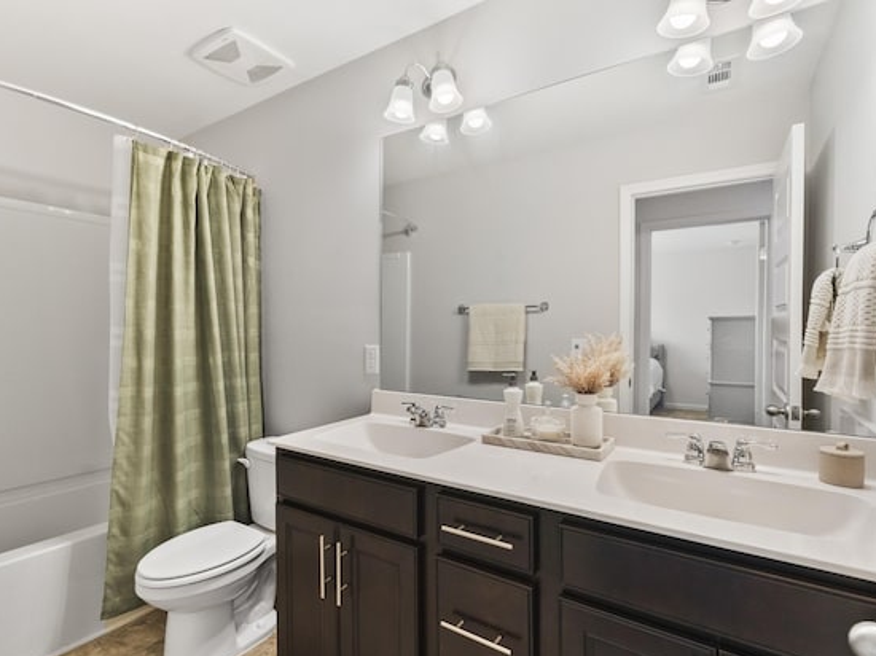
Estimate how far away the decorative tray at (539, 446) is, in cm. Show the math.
Edge pixels: (480, 439), (611, 450)
Physical span ≈ 38.5 cm
Apparent span = sqrt((611 - 480)^2 + (450 - 439)^2) = 131 px
Focal length ≈ 460 px
Distance from the camera = focal length * physical span / apparent span = 460 * 38.5 / 131 = 135.2 cm
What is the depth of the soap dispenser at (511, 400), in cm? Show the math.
Edge pixels: (513, 373), (513, 436)
Physical span ≈ 20.4 cm
Apparent span = 436 - 373 = 63 px
Distance from the camera = focal length * physical span / apparent span = 460 * 20.4 / 63 = 149.0 cm
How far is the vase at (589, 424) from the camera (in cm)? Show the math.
Edge pixels: (586, 394), (586, 447)
Physical span ≈ 15.3 cm
Apparent span = 447 - 394 = 53 px
Distance from the camera = focal length * physical span / apparent span = 460 * 15.3 / 53 = 132.8 cm
